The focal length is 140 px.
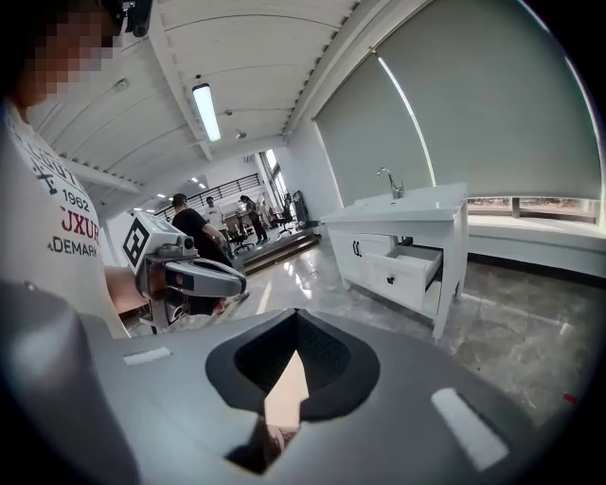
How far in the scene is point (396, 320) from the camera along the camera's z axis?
2.931ft

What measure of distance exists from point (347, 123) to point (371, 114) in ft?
1.620

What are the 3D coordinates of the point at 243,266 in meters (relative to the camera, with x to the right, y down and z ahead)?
(-1.348, 0.619, 3.237)

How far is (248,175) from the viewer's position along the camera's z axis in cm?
432.1

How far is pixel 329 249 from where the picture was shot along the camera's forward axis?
280.0 centimetres

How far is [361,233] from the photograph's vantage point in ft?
3.192

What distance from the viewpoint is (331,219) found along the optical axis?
46.67 inches

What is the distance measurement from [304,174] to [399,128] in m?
2.573

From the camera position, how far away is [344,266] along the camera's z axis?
1360mm

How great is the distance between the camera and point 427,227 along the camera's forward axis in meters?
0.529

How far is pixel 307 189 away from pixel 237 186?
7.546 feet

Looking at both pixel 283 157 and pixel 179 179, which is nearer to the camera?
pixel 179 179

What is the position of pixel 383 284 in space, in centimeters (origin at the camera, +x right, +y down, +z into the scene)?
(41.3, 22.2, 64.6)

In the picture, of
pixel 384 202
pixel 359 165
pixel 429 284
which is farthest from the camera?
pixel 359 165

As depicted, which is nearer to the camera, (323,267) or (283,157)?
(323,267)

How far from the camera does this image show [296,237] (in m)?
3.779

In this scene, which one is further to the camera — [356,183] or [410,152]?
[356,183]

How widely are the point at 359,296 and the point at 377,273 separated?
779 millimetres

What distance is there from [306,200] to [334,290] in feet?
9.992

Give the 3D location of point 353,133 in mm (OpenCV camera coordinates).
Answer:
(847, -1722, 1906)

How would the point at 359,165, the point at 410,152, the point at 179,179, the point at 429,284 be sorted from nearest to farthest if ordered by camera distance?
the point at 429,284 < the point at 410,152 < the point at 359,165 < the point at 179,179

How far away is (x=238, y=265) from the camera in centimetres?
329.7

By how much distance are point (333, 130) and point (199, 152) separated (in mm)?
2894
